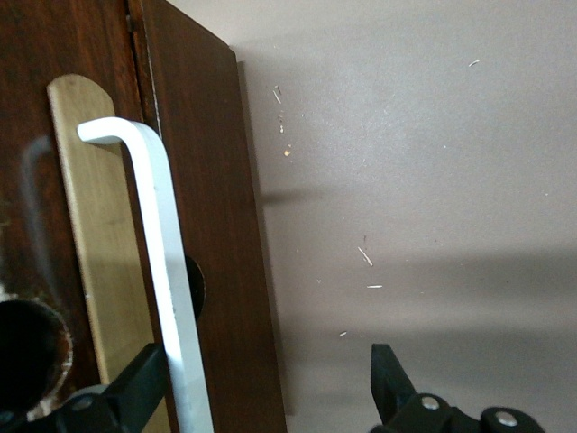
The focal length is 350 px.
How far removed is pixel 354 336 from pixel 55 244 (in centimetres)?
21.7

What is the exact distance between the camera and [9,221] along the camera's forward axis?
0.372 ft

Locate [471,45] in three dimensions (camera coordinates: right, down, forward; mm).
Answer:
(117, -113, 225)

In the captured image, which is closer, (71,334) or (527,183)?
(71,334)

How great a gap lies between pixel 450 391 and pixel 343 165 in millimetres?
183

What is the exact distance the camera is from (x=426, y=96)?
0.237 m

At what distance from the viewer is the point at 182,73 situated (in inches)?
8.05

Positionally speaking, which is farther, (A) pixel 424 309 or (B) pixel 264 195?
(B) pixel 264 195

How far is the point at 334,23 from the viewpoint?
253 millimetres

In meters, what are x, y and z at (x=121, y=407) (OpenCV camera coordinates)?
(-0.056, 0.062, 0.115)

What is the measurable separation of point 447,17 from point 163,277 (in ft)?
0.776

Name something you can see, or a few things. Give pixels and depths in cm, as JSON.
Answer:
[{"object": "handle", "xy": [158, 261], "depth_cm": 13.7}]

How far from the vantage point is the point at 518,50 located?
216 mm

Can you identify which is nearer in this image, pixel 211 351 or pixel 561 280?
pixel 211 351

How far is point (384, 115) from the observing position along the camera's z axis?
248 mm

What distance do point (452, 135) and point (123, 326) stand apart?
22.4 centimetres

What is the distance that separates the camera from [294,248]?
0.283 m

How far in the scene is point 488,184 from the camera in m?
0.230
